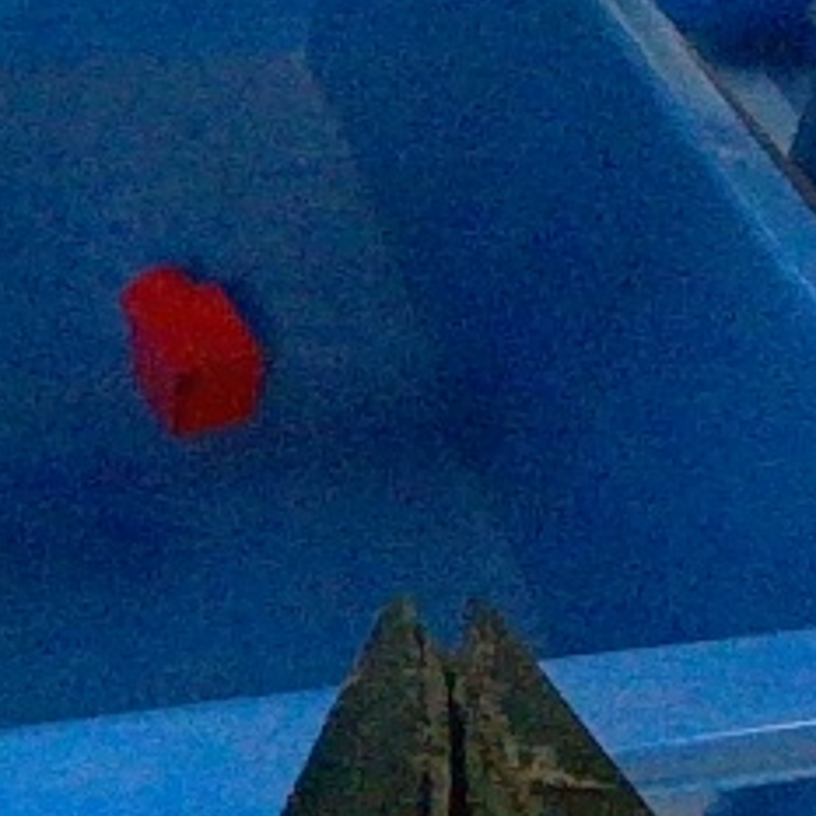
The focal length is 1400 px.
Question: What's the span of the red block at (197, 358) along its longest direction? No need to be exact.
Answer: 6 cm

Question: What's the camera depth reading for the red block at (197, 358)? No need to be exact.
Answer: 45 cm

